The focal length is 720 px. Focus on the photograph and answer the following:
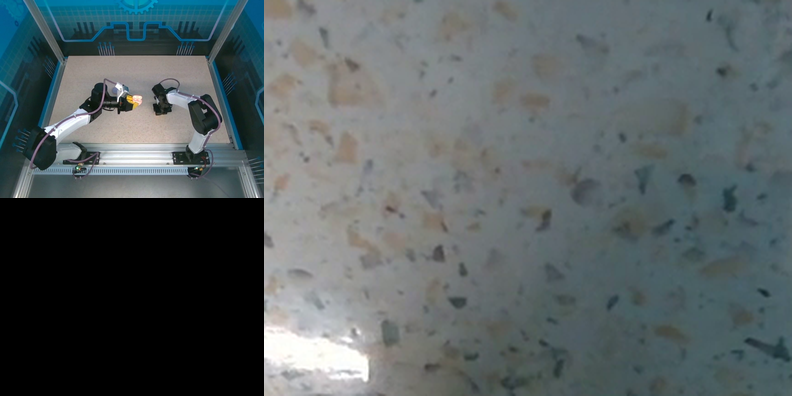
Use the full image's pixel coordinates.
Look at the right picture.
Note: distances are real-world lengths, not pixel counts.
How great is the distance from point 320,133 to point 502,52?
0.020 m

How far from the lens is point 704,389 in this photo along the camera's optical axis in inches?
3.09

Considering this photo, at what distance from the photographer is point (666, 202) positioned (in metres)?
0.073

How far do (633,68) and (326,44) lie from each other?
0.029 m

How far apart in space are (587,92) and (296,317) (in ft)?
0.133

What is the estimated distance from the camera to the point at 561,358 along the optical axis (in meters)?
0.079

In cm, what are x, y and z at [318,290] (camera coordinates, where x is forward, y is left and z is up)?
(7.9, 2.3, -1.0)

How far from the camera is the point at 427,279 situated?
0.254 feet

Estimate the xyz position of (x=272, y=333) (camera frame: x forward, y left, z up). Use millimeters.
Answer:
(80, 29, -15)

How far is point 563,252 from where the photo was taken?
0.076 metres

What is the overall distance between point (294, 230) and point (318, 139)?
10 mm

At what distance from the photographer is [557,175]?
73mm

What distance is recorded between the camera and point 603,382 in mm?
79

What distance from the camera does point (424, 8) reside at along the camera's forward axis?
70mm

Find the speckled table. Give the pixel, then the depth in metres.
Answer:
[670, 127], 0.071 metres
